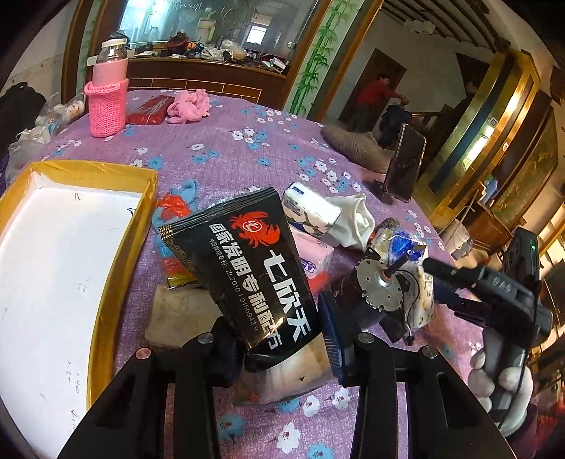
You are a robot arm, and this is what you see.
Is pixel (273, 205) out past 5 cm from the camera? Yep
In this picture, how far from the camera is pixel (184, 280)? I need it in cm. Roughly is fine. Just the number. 15
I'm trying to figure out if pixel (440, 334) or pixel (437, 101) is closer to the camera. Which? pixel (440, 334)
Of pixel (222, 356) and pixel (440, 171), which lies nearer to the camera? pixel (222, 356)
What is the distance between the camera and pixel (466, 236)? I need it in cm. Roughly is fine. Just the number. 189
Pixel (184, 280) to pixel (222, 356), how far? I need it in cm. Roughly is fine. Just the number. 9
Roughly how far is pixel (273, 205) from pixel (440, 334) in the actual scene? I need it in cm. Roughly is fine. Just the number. 30
